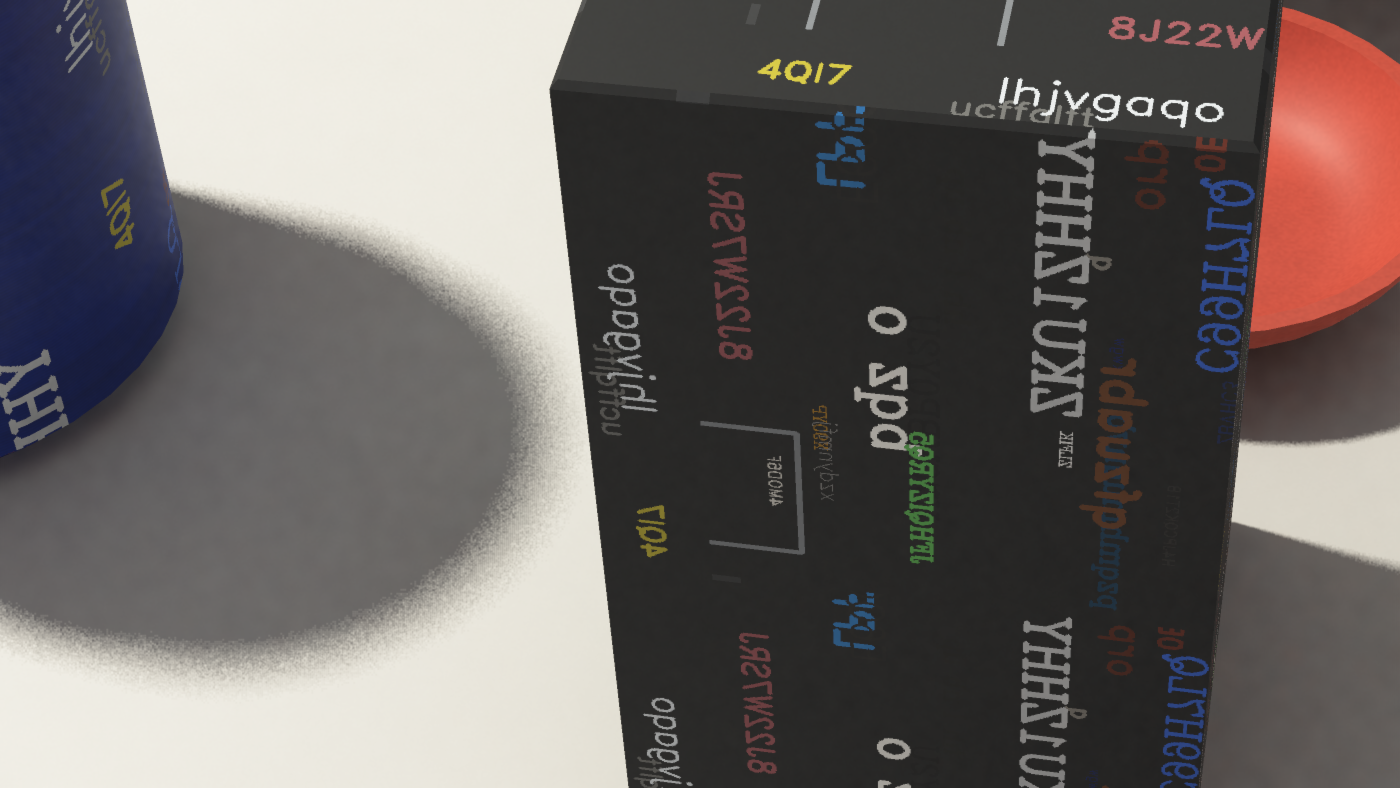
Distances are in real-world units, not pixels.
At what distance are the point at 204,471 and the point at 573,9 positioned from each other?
12.0 cm

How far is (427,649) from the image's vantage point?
17.31 inches

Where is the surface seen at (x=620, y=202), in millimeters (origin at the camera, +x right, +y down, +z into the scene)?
(-8, -20, 331)

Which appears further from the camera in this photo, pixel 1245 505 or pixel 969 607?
pixel 1245 505

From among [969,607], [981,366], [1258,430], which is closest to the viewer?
[981,366]

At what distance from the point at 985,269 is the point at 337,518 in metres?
0.159

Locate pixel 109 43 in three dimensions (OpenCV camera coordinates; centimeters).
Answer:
(-8.5, -5.0, 44.6)

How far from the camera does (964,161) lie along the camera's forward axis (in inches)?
12.48

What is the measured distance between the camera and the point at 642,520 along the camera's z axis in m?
0.366

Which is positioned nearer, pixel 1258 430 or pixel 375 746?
pixel 375 746

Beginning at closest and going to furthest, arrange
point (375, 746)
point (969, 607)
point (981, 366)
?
1. point (981, 366)
2. point (969, 607)
3. point (375, 746)

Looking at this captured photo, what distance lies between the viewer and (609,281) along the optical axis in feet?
1.113

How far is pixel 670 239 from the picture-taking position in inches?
13.11

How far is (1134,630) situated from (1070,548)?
0.050 feet

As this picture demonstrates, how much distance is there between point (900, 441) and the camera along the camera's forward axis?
34.8 centimetres

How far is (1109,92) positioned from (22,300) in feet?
0.632

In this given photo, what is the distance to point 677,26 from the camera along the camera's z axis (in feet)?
1.070

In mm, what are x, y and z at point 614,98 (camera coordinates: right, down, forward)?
(-9, -30, 320)

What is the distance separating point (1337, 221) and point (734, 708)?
15.2 cm

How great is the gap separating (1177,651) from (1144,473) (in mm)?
30

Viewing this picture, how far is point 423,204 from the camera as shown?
507 millimetres

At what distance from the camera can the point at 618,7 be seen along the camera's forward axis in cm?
32.9

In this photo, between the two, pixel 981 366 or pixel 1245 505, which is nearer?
pixel 981 366
